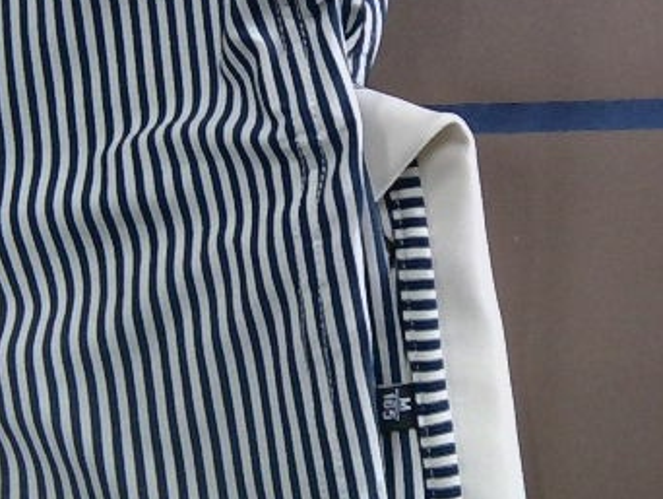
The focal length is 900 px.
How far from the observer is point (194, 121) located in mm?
288

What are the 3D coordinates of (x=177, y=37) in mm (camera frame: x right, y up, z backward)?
(-50, 69, -298)

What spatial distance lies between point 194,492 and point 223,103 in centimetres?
12.5

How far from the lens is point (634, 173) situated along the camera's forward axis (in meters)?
0.284

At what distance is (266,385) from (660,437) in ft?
0.420

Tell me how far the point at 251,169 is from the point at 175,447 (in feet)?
0.304

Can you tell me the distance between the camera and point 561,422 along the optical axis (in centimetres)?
28.9

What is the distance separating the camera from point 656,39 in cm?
28.2

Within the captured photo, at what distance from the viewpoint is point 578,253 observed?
0.286m

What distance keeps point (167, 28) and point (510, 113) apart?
0.380ft

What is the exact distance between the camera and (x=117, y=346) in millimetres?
291

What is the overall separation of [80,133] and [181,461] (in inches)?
4.39

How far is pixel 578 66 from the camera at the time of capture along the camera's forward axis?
28.5cm

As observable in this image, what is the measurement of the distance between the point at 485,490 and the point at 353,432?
0.046m

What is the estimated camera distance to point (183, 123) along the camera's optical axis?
0.289 m

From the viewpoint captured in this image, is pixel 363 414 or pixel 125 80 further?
pixel 125 80

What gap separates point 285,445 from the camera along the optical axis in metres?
0.288

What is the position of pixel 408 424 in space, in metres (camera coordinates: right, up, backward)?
(0.024, -0.055, -0.283)

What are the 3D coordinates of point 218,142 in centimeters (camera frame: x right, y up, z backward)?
(-3.6, 3.4, -28.5)
